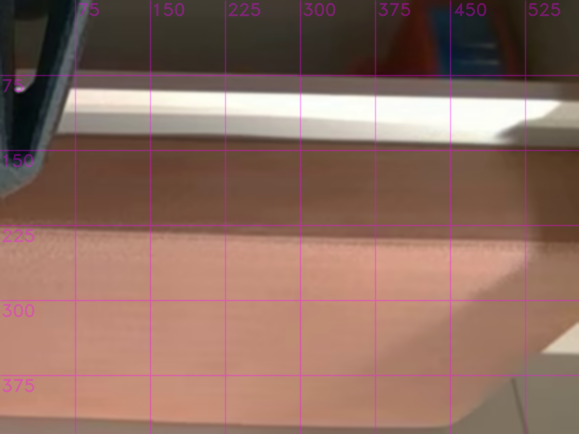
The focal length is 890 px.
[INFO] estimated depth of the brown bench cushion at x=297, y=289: 0.72 meters
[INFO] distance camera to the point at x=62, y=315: 0.73 meters
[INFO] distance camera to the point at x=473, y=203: 0.70 meters
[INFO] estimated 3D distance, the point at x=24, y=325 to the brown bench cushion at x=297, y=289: 0.23 meters
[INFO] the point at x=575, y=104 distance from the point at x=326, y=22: 0.44 meters
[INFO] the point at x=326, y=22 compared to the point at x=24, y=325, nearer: The point at x=24, y=325
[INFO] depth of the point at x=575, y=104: 0.70 meters
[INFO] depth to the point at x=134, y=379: 0.88 meters
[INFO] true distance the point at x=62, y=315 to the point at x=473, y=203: 0.33 meters
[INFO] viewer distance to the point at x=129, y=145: 0.67 meters
